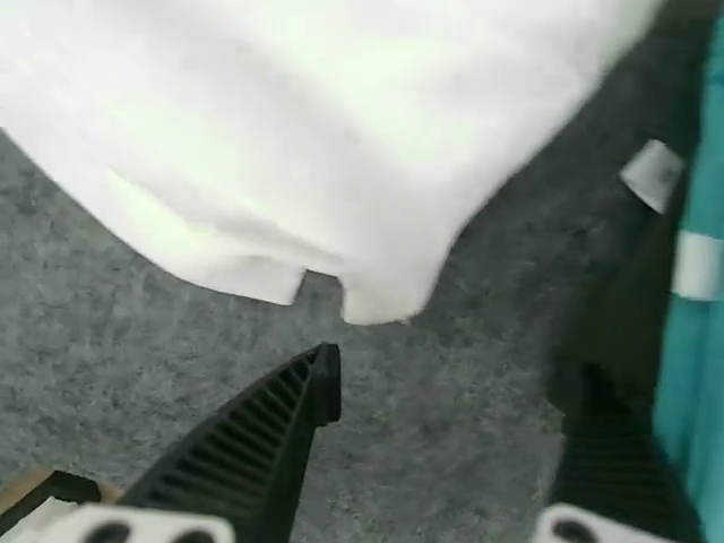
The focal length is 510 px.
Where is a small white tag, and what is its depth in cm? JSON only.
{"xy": [653, 174], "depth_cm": 14.4}
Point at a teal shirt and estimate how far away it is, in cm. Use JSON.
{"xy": [707, 226], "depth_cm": 11.7}
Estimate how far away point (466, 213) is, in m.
0.149
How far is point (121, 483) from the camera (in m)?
0.177
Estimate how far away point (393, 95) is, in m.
0.137
